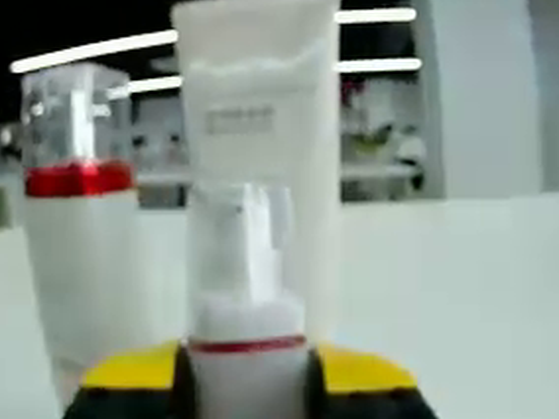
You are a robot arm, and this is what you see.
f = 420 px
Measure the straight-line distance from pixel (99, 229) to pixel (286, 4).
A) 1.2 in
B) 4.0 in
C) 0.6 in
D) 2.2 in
B)
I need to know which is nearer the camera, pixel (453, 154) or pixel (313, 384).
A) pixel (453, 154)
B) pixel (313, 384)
B)
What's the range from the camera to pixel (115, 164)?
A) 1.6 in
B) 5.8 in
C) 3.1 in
B)
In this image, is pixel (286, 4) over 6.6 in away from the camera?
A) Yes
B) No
B)
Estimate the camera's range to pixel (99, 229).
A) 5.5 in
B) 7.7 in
A)
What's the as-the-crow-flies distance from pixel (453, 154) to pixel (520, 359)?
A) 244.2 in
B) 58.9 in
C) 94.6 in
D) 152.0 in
C)
